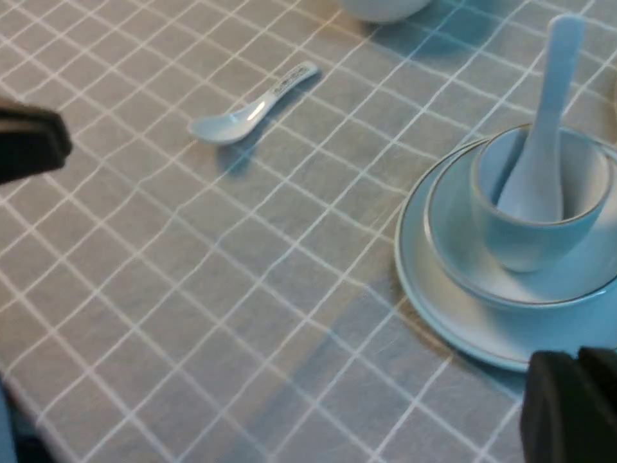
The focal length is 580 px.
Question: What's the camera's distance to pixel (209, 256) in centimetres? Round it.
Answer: 45 cm

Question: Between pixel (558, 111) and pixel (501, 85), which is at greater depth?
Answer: pixel (501, 85)

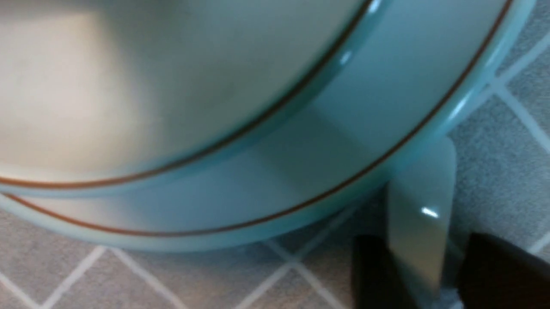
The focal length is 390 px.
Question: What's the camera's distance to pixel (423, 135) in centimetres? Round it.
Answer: 9 cm

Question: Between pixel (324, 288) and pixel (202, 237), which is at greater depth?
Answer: pixel (324, 288)

